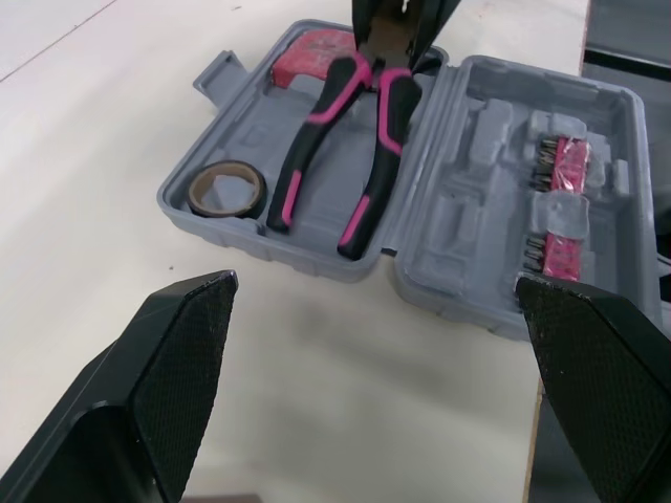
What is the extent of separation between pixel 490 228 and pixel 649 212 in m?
0.086

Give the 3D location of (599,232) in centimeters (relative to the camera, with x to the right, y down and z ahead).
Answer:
(14.3, -1.0, 22.0)

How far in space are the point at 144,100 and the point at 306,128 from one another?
145 millimetres

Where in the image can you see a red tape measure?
(315, 47)

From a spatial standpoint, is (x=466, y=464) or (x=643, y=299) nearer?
(x=466, y=464)

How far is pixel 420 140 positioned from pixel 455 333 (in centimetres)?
11.6

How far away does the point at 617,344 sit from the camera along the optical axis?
0.219 ft

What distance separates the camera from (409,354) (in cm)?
18.6

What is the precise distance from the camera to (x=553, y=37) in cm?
34.2

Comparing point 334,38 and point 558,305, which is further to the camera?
point 334,38

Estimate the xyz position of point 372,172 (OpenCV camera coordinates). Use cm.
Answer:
(1.9, -4.0, 20.8)

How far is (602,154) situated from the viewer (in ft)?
0.819

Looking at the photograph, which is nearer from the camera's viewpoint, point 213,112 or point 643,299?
point 643,299

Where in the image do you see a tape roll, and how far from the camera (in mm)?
(226, 189), 228 mm

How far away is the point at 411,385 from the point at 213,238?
12.0 centimetres

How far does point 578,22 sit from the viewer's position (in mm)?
358

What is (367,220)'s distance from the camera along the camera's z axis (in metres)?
0.203

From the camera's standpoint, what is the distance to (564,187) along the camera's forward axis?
0.225 meters

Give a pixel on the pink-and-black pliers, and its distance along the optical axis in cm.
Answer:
(379, 160), 20.6 cm

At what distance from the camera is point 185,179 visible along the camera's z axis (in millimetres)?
226
